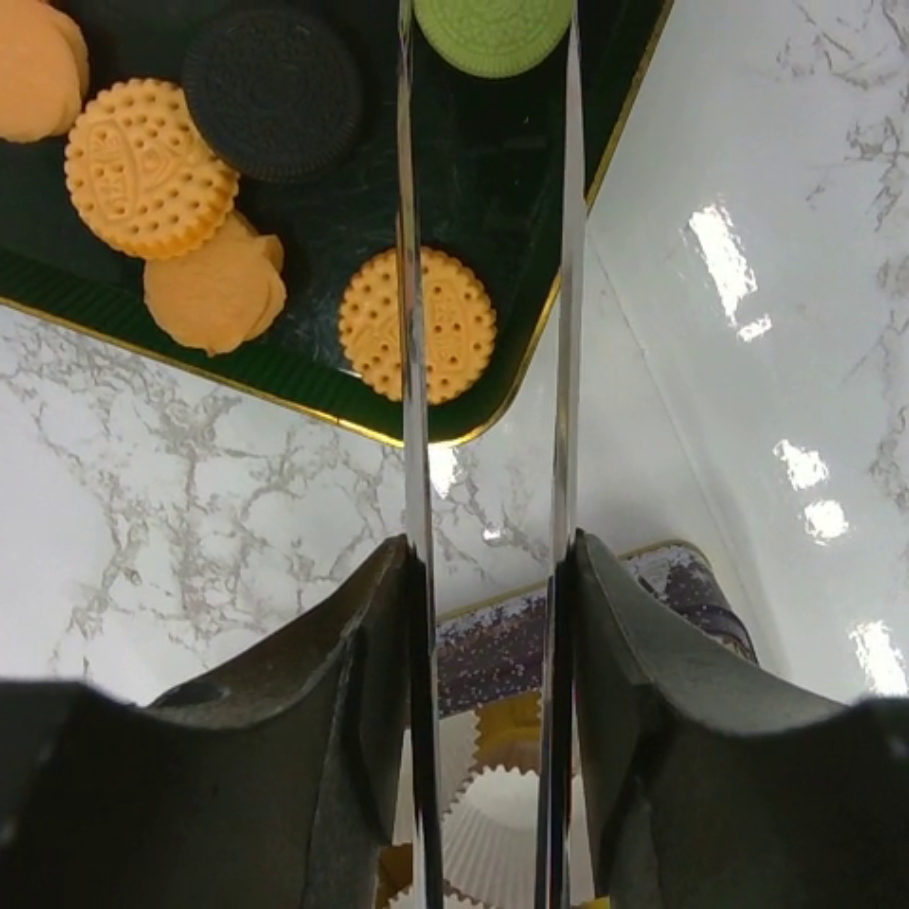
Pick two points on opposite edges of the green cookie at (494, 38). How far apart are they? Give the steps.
Physical size ~ 2.9 cm
Endpoints: (428, 38), (559, 38)
Size in the image = 559 - 428 = 131 px
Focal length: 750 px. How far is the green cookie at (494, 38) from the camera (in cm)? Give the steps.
Depth = focal length * physical size / size in the image = 750 * 2.9 / 131 = 16.6 cm
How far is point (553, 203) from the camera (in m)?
0.217
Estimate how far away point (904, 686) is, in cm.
27.9
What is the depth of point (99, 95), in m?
0.202
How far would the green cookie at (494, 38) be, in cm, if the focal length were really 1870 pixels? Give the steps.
Depth = focal length * physical size / size in the image = 1870 * 2.9 / 131 = 41.4 cm
